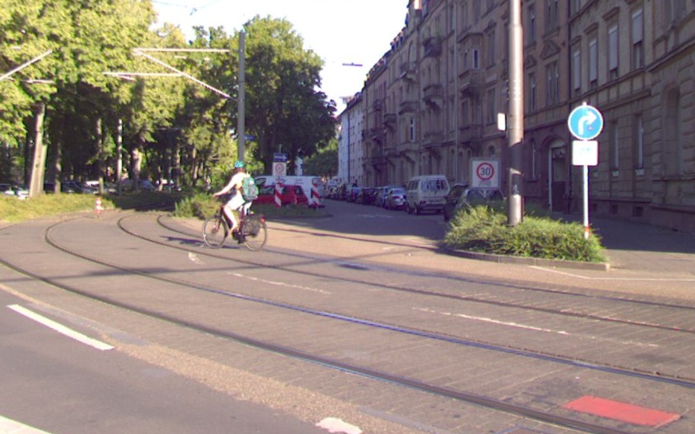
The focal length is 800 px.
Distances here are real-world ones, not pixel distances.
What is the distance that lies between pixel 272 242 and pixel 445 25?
46222mm

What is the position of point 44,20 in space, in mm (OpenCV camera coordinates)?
(-15901, -10084, 41632)

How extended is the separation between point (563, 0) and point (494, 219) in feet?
71.1

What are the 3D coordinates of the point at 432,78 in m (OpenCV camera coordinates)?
(7.29, -11.56, 67.42)

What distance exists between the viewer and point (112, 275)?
40.1 ft

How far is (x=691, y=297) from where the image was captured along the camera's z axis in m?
10.1

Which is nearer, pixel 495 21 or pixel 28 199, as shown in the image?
pixel 28 199

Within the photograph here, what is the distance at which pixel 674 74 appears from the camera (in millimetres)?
22355

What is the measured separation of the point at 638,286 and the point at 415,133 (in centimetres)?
6582

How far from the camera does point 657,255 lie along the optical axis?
1542 cm

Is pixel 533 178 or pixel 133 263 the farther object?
pixel 533 178

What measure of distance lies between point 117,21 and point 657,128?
2768cm

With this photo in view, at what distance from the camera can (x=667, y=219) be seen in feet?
77.7

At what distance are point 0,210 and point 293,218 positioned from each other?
11557mm

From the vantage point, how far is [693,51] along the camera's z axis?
67.9 feet

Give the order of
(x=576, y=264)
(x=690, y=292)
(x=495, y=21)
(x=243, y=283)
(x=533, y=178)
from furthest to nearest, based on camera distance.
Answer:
(x=495, y=21) > (x=533, y=178) > (x=576, y=264) > (x=243, y=283) > (x=690, y=292)

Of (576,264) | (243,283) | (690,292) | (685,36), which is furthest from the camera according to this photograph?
(685,36)

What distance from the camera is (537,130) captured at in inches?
1594

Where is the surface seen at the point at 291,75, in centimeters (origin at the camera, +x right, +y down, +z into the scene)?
(-359, -895, 5137)

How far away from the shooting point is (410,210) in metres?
43.8

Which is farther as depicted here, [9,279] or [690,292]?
[9,279]

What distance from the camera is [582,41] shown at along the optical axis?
111ft

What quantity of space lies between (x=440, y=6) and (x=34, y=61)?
37854 mm
